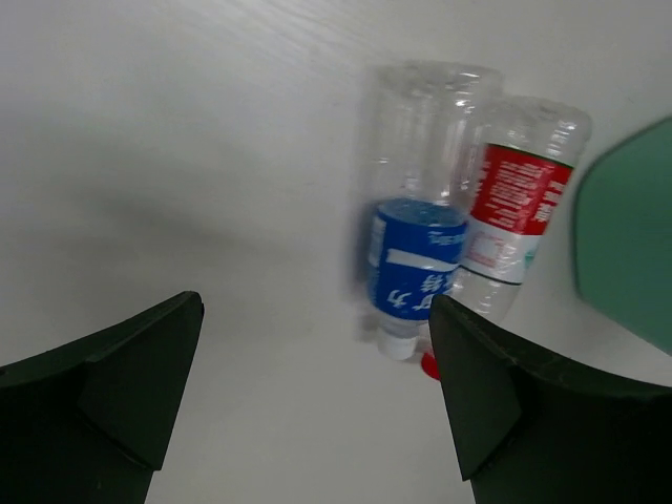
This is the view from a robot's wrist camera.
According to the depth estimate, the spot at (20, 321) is 24.7 cm from the camera.
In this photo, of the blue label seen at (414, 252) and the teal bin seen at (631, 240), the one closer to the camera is the blue label.
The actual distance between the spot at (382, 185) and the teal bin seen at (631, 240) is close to 21.0 cm.
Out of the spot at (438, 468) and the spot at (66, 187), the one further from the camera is the spot at (438, 468).
